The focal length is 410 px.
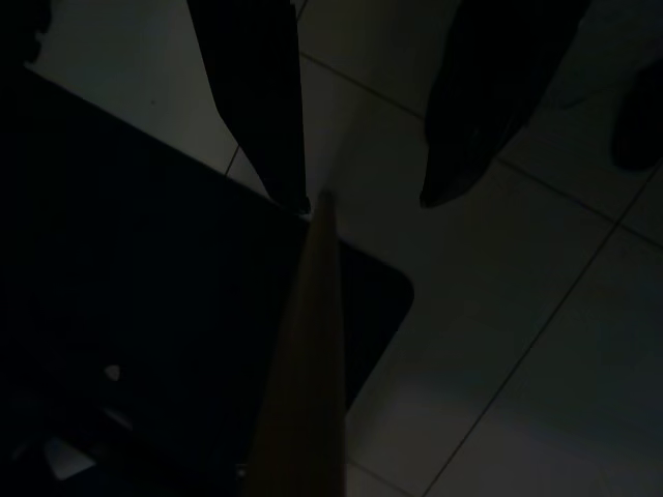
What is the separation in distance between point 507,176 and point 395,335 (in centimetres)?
32.3

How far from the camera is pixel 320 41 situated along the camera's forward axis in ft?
2.168

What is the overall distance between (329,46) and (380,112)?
13.4 centimetres

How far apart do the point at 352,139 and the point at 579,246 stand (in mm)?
404

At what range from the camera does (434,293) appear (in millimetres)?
699

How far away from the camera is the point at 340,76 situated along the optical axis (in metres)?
0.664

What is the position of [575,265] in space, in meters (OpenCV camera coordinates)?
(0.396, 0.019, 0.655)

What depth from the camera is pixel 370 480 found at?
2.547ft

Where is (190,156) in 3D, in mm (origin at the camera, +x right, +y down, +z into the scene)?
(-250, -174, 734)

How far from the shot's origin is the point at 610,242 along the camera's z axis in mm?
641

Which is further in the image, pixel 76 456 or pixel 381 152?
pixel 76 456

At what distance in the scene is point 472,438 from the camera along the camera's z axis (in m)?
0.736

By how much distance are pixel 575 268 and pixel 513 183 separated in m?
0.172

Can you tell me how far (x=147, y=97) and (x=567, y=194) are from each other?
73.0 cm

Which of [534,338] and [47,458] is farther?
[47,458]

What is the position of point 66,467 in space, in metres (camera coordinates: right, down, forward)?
(-0.546, 0.445, 0.845)

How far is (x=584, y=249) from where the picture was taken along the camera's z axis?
64.8cm

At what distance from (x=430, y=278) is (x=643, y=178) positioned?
0.354 meters

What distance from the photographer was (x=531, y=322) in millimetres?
683

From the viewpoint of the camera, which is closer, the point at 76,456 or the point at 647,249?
the point at 647,249

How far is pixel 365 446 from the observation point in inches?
30.22
